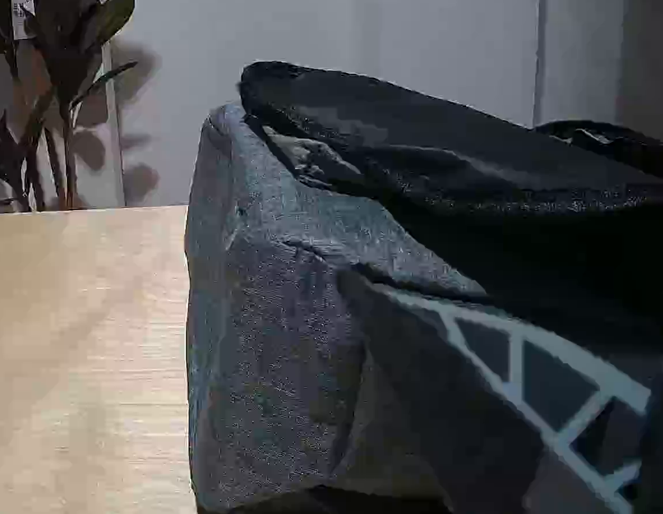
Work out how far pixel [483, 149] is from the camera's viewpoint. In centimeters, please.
Approximately 25.2 centimeters.
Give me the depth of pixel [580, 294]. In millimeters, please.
Pixel [580, 294] sits about 256 millimeters away.
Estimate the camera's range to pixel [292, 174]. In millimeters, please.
Around 255 millimeters.
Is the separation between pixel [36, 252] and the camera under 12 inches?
nope
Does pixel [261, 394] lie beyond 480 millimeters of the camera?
nope
